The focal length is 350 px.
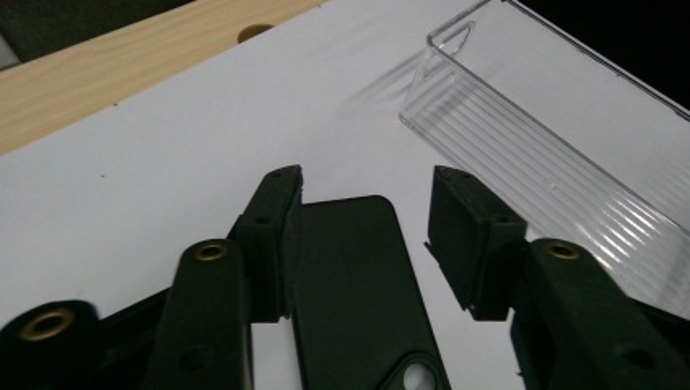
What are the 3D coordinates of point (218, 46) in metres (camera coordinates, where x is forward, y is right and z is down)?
(0.324, -0.115, -0.137)

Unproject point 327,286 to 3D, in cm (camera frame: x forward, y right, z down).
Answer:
(20.3, -0.9, 5.3)

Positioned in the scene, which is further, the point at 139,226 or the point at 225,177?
the point at 225,177

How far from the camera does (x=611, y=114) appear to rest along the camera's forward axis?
333mm

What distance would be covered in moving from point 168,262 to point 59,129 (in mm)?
126

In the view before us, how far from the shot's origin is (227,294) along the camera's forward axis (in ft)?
0.205

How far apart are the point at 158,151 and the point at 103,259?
78mm

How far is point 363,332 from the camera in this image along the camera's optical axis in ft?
0.636

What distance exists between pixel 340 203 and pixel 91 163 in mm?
164

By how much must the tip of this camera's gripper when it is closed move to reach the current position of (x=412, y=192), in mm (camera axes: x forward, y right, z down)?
(143, 39, -8)

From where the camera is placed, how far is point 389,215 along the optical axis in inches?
9.13

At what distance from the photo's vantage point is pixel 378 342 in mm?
193

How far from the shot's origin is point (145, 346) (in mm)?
65

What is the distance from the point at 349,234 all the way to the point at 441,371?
92 millimetres

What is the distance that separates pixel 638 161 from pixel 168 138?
387 millimetres

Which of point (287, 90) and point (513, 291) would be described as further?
point (287, 90)

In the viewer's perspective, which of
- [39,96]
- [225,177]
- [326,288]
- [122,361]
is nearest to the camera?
[122,361]

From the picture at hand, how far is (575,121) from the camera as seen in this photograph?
12.63 inches

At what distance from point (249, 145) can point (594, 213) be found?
0.878 feet

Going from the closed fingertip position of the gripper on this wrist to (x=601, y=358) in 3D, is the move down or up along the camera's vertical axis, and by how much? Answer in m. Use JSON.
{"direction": "down", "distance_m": 0.016}

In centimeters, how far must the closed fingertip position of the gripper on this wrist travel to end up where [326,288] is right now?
10.4

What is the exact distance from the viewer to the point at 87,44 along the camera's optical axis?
30.3cm

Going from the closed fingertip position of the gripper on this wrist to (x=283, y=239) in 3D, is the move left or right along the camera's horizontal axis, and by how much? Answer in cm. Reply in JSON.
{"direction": "left", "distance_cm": 2.4}

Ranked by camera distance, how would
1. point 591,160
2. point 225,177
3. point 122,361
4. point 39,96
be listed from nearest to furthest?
point 122,361, point 225,177, point 39,96, point 591,160

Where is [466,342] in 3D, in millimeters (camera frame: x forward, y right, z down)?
(210, 74, 89)

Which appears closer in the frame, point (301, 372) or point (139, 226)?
point (301, 372)

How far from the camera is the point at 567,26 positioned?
413 millimetres
